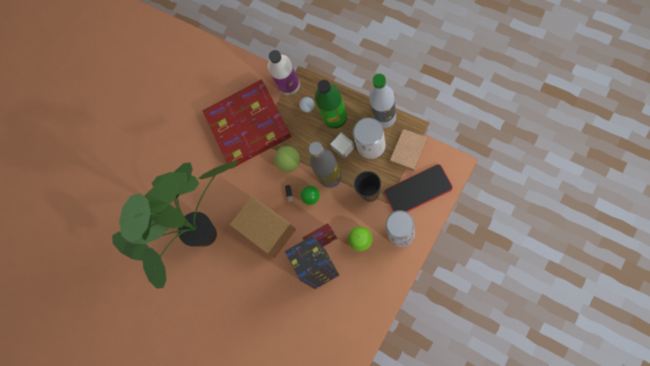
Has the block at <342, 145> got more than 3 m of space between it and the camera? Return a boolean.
false
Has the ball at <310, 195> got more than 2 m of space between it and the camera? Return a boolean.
false
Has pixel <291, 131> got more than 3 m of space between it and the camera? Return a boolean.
false
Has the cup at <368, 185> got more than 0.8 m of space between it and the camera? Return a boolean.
true
